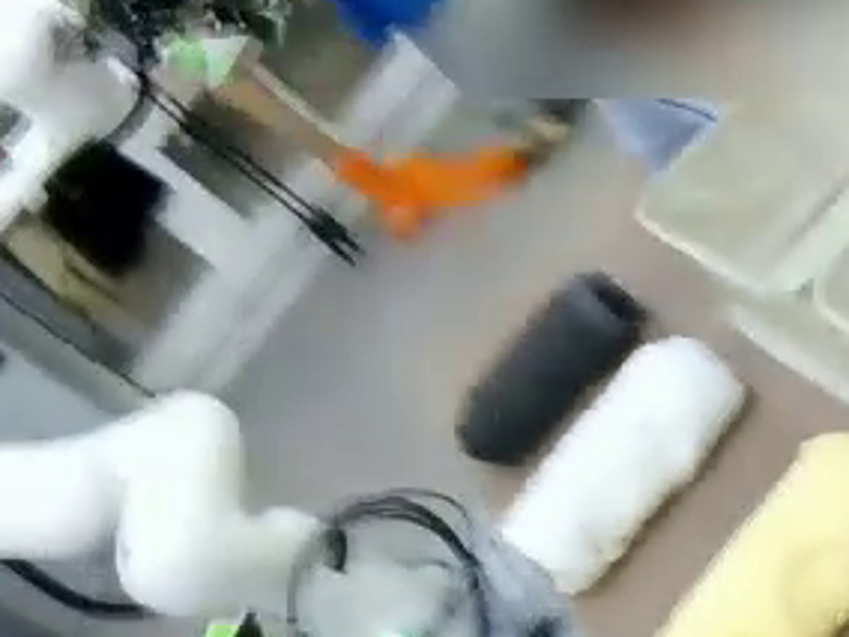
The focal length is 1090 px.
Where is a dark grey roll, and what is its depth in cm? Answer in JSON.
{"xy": [590, 321], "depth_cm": 96.6}
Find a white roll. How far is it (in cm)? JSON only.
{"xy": [671, 402], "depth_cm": 80.4}
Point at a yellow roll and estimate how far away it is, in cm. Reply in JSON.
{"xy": [796, 572], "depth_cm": 62.4}
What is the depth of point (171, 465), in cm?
97.2
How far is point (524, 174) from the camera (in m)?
3.694
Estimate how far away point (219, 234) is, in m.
4.360
